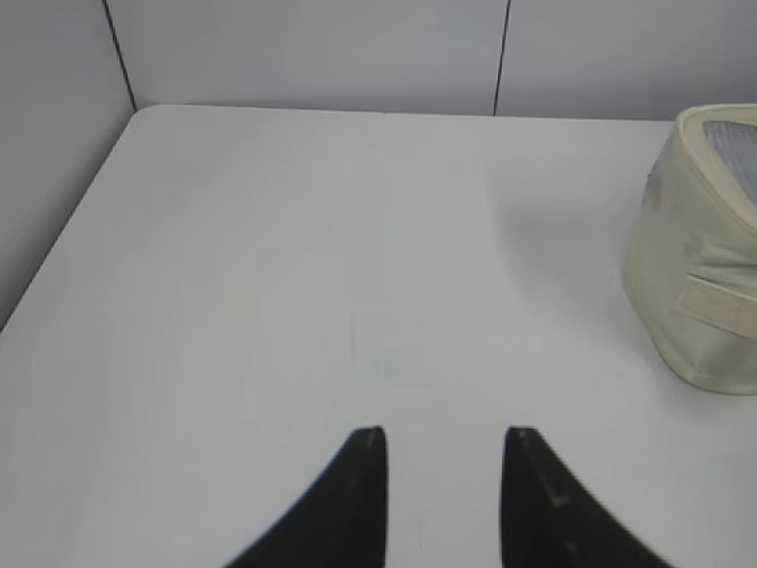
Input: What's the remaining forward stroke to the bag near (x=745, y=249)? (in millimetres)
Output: 249
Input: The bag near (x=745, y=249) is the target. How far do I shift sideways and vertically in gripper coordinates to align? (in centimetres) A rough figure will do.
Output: right: 17, then down: 3
